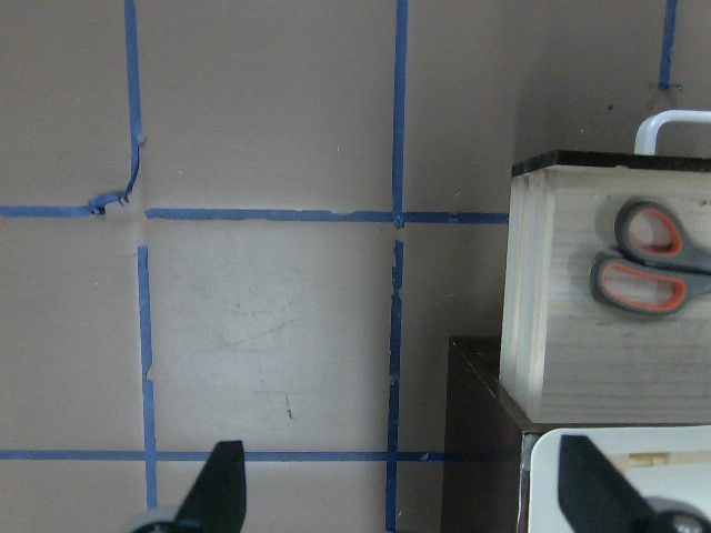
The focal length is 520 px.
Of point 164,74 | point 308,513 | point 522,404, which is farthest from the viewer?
point 308,513

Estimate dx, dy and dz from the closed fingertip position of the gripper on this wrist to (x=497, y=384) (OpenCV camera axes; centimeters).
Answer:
(9.2, 3.1, 23.0)

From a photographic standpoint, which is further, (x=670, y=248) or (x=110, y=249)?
(x=110, y=249)

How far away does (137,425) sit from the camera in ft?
1.591

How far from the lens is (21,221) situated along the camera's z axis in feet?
1.526

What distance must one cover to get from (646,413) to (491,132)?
269 millimetres

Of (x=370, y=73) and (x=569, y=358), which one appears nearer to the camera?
(x=569, y=358)

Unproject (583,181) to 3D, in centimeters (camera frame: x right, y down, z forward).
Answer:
(15.4, -6.0, 35.3)

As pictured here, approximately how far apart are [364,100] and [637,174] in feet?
0.787

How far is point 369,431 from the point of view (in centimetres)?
49.7

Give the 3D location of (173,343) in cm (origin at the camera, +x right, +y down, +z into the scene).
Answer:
(-17.2, 7.0, 48.1)

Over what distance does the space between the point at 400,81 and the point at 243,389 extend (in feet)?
1.055

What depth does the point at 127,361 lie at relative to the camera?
0.480 meters

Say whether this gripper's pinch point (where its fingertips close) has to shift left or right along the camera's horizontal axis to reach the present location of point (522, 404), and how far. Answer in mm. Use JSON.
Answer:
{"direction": "right", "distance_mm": 102}

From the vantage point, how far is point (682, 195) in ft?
1.146

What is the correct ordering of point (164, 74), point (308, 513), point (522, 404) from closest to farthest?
1. point (522, 404)
2. point (164, 74)
3. point (308, 513)

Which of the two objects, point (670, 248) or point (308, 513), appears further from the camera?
point (308, 513)

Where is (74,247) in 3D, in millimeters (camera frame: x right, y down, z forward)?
(-258, -19, 469)

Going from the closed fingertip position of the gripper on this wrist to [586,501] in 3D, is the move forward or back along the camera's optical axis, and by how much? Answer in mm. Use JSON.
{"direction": "back", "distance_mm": 32}

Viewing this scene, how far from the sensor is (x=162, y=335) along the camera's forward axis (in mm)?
480

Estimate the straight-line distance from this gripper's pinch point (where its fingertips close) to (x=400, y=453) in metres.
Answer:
0.362

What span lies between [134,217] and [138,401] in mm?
172

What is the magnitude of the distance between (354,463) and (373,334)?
5.02 inches

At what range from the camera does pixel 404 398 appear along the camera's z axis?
496mm

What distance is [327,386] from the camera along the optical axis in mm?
491

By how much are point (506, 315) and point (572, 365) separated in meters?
0.058

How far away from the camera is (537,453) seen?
31.0 centimetres
